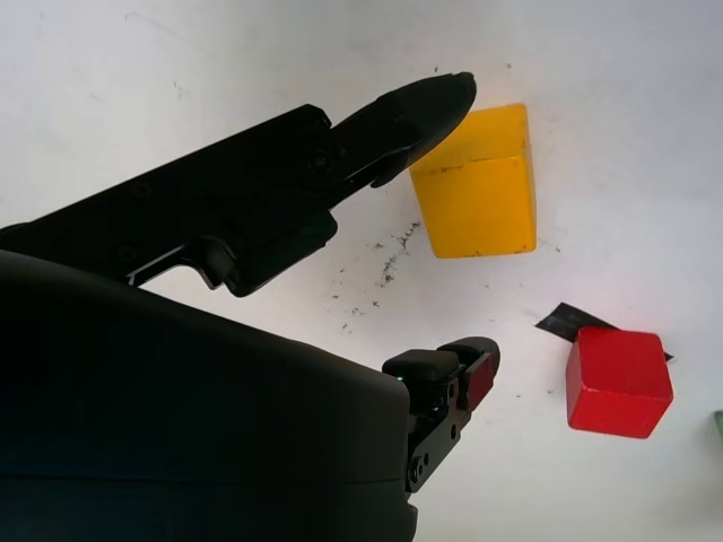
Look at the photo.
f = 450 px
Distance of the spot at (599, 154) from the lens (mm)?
around 207 mm
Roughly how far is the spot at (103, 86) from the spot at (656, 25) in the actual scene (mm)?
around 275 mm
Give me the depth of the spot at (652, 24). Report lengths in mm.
around 168 mm
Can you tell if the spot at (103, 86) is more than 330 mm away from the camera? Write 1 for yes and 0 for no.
0
